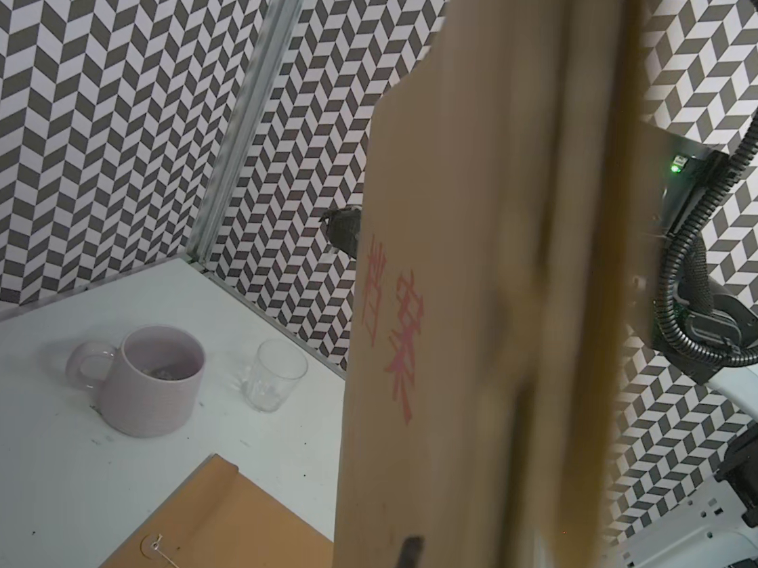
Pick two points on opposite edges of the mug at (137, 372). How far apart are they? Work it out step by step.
Actual size ~ 11.4 cm
Edges: (128, 336), (154, 436)
Size in pixels = sqrt((154 - 128)**2 + (436 - 336)**2) = 103 px
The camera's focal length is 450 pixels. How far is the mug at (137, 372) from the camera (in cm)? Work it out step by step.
Distance = focal length * actual size / size in pixels = 450 * 11.4 / 103 = 49.8 cm
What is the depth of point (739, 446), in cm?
40.8
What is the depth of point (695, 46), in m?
0.584
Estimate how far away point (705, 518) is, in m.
0.429
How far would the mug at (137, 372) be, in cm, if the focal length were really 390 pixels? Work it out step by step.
Distance = focal length * actual size / size in pixels = 390 * 11.4 / 103 = 43.2 cm
